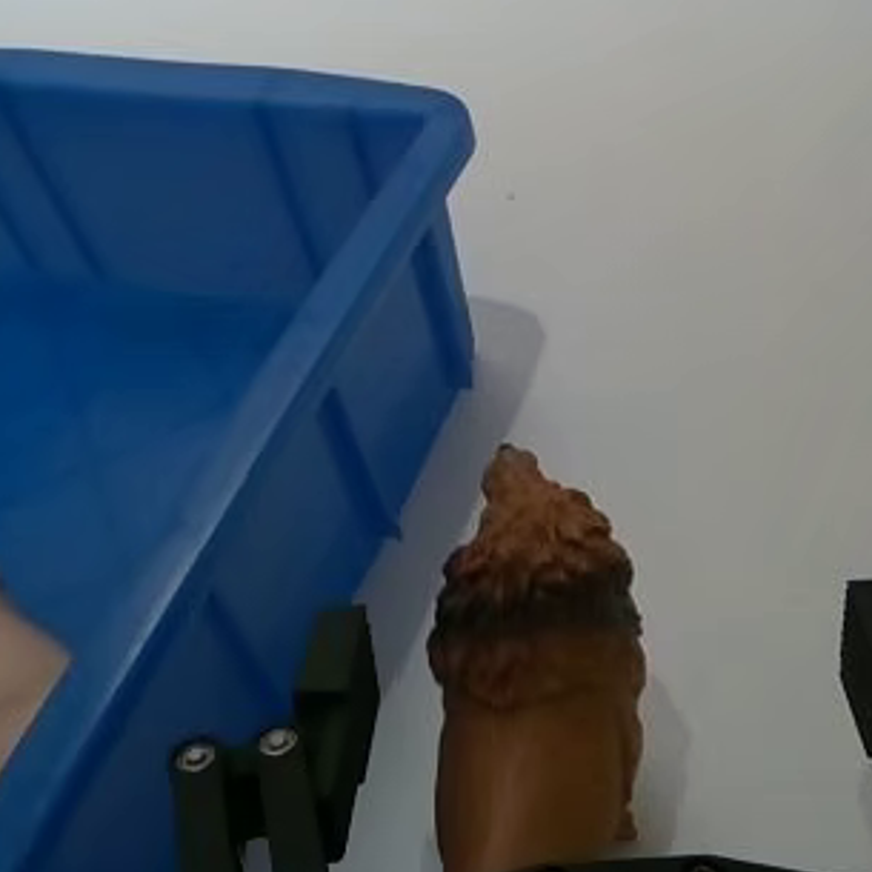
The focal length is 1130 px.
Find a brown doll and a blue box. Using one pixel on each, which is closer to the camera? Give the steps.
Brown doll: pixel (533, 644), depth ≈ 16.6 cm
Blue box: pixel (112, 310), depth ≈ 31.2 cm
Depths: 16.6 < 31.2
Closer to the camera: brown doll
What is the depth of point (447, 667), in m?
0.17
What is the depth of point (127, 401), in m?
0.29
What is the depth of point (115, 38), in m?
0.43
